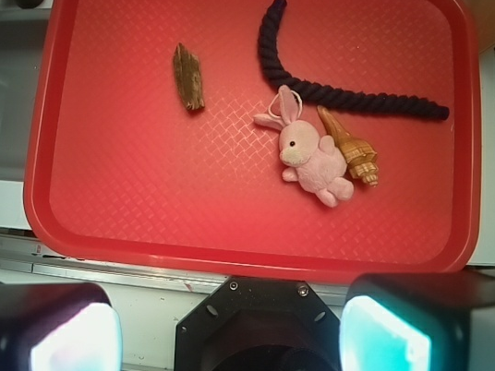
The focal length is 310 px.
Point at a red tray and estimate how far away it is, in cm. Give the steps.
Location: (245, 235)
Edges: (33, 125), (478, 125)
Size in the image = 478 - 33 = 445 px
Actual size ~ 42.0 cm
Depth = focal length * actual size / size in the image = 310 * 42.0 / 445 = 29.3 cm
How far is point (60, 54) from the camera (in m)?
0.294
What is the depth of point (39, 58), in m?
0.314
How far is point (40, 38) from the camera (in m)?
0.315
